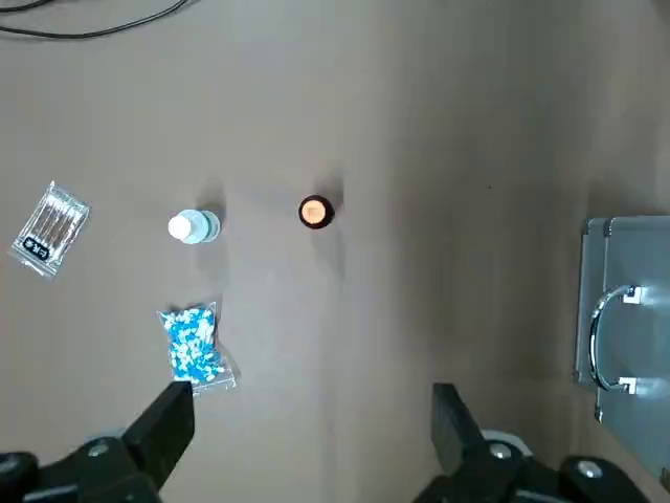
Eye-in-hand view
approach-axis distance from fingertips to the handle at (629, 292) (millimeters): 271
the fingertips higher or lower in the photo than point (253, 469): higher
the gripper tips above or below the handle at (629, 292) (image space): below
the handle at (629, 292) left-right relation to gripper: right
